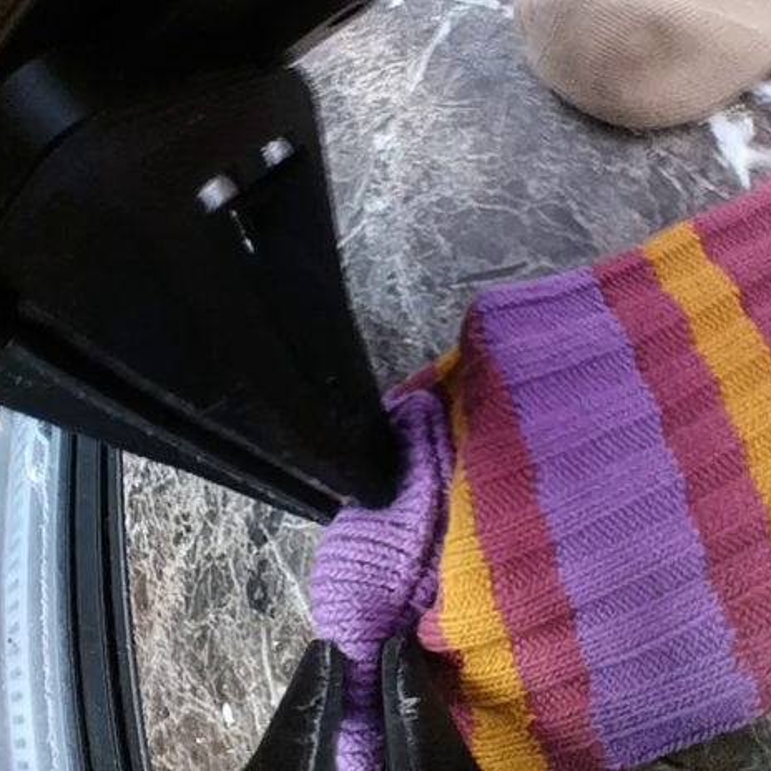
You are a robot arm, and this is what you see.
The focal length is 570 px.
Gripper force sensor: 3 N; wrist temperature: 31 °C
- The gripper should point straight at the tan sock at x=657, y=42. How far must it move in each in-plane direction? Answer in millimeters.
= 58 to the right; 108 up
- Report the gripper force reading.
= The gripper force reading is 3 N.
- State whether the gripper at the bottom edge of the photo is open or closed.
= The gripper is closed on some knitted fabric.
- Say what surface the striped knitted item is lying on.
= The striped knitted item is on a grey, marble-patterned surface.
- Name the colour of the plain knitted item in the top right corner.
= Tan
- What's the distance to the tan sock at x=657, y=42 from the camera position? Answer in millimeters. Digits only.
= 90
